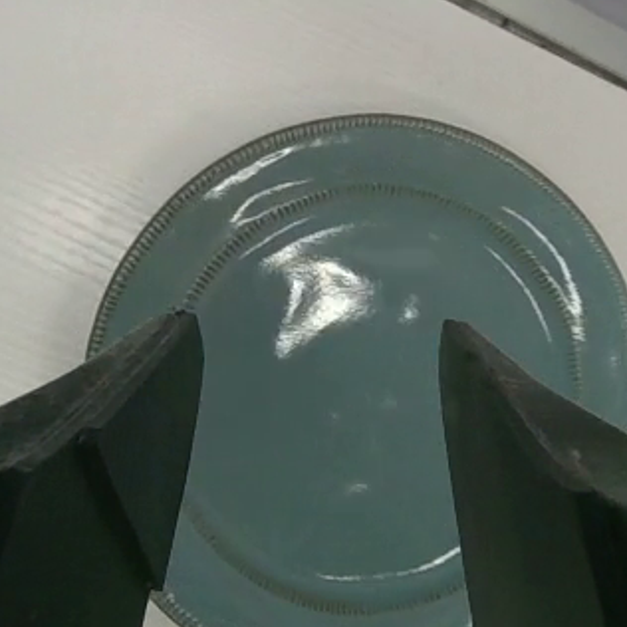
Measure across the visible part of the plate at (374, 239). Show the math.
Real size ≈ 22.9 cm
Edges: (177, 624), (517, 157)
Size in pixels = √((517 - 177)² + (624 - 157)²) = 578 px
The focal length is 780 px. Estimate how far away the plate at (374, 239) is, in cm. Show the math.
Depth = focal length · real size / size in pixels = 780 · 22.9 / 578 = 30.9 cm
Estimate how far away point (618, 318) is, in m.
0.330
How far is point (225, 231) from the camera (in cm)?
30.3
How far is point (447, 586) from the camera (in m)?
0.320
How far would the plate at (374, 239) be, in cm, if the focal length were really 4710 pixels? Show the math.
Depth = focal length · real size / size in pixels = 4710 · 22.9 / 578 = 186.6 cm
